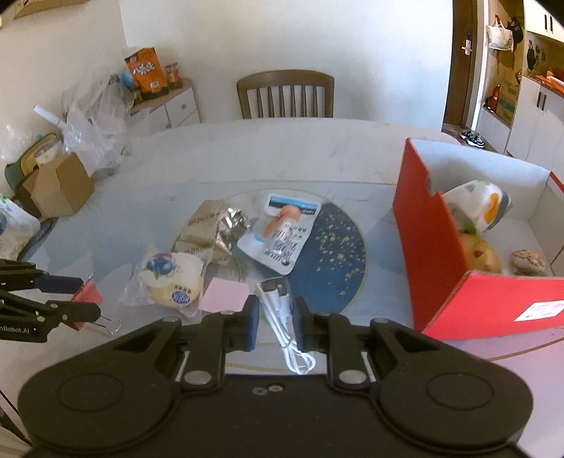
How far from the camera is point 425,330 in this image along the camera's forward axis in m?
0.194

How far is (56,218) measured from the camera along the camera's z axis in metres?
0.434

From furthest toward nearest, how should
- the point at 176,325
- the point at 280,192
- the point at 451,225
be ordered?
the point at 280,192
the point at 451,225
the point at 176,325

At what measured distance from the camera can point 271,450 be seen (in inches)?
1.41

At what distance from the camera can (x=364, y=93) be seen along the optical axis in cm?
106.7

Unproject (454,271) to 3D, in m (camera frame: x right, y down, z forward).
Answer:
(0.126, 0.021, 0.155)

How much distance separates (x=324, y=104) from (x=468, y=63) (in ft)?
7.797

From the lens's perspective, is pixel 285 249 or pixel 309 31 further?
pixel 309 31

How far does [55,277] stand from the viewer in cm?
19.6

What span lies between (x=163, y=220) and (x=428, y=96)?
1299 mm

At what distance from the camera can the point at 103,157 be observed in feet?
1.592

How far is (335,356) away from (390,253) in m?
0.255

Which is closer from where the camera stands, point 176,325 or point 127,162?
point 176,325

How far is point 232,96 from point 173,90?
304mm

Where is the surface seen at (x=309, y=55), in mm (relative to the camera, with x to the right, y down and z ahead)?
(147, -847, 974)

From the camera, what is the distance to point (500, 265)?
0.667 ft

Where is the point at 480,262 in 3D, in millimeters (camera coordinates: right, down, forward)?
(210, 23, 210)

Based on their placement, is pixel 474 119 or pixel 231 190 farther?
pixel 474 119

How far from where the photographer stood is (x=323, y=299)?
0.259 metres

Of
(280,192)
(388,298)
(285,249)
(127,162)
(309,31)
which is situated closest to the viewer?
(388,298)

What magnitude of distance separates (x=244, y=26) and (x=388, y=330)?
1.308m

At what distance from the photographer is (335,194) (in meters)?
0.378

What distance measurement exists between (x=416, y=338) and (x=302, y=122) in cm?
60.4
